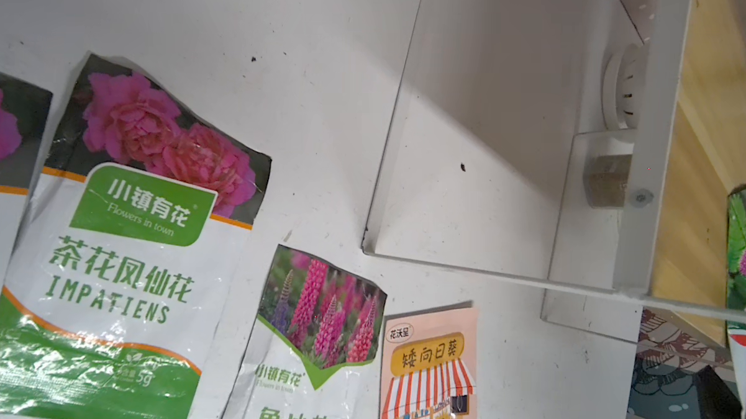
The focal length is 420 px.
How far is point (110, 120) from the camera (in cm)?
18.6
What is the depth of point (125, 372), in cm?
20.0
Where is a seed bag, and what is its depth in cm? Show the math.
Pixel: (150, 187)
Opposite edges: (24, 228), (225, 297)
Apparent size = √((225 - 24)² + (297 - 228)²) = 213 px
True size ≈ 9.6 cm
Distance = focal length × true size / apparent size = 420 × 9.6 / 213 = 18.9 cm
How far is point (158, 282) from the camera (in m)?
0.206
